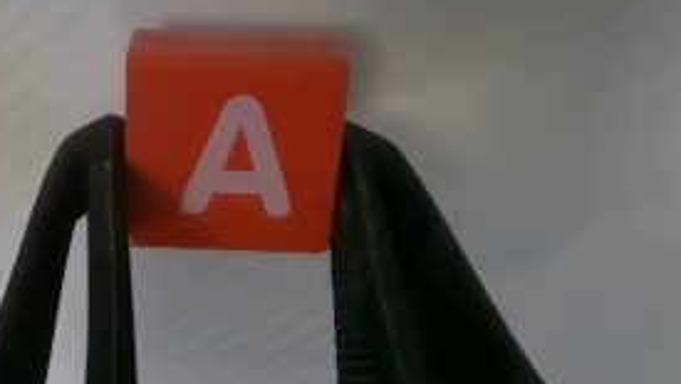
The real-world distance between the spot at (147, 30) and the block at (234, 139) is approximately 23 mm.
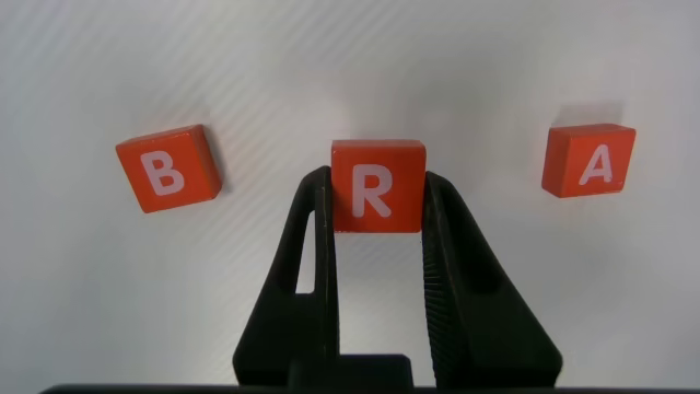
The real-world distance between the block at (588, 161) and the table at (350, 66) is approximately 111 mm.
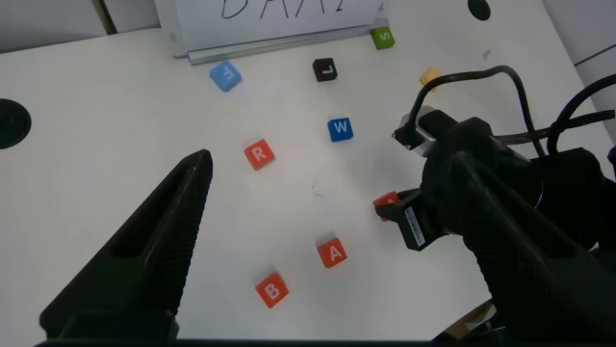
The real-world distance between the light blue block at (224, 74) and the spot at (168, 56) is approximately 79 mm.
